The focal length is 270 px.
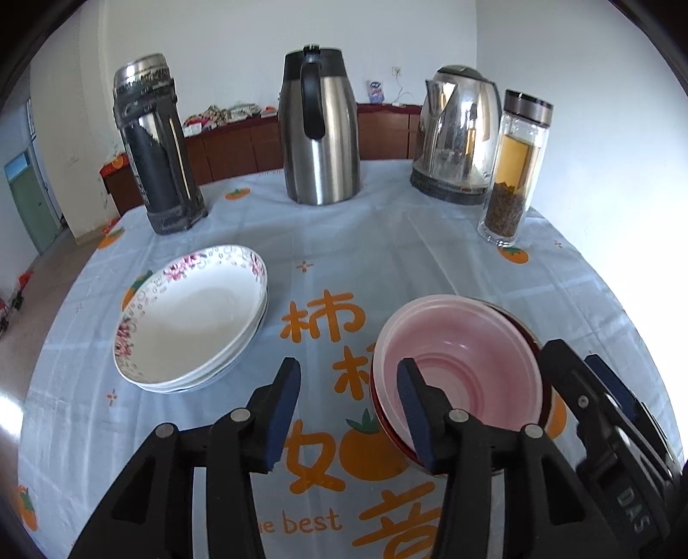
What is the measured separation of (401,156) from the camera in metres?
1.921

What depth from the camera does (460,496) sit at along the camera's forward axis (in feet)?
0.141

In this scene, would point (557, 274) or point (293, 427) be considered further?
point (557, 274)

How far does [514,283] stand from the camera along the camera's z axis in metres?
0.276

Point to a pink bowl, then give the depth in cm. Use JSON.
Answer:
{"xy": [465, 357], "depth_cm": 17.8}

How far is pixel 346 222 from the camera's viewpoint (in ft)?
1.203

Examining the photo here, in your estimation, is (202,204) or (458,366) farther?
(202,204)

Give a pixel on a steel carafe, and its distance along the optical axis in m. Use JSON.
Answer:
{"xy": [320, 129], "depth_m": 0.292}

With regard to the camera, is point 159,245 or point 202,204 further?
point 202,204

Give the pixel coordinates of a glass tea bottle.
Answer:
(514,172)

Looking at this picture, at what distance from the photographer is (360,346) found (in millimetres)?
229

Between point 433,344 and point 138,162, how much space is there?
48.0cm

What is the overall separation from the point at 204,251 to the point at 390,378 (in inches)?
9.59

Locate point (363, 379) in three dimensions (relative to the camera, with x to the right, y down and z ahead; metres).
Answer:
(0.014, 0.067, 0.208)

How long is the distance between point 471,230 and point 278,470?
378 millimetres

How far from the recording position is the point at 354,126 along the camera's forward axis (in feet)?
1.160

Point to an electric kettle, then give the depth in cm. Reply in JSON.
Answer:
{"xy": [458, 133], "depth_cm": 34.9}

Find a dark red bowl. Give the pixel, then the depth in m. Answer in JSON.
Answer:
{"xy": [528, 334], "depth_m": 0.156}

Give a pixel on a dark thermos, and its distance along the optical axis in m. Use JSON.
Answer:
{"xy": [159, 151], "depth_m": 0.289}

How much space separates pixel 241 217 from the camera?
400mm

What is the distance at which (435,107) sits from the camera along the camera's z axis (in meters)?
0.330

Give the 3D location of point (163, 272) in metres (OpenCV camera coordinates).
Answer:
(-0.213, -0.027, 0.252)

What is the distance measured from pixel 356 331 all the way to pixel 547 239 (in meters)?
0.370
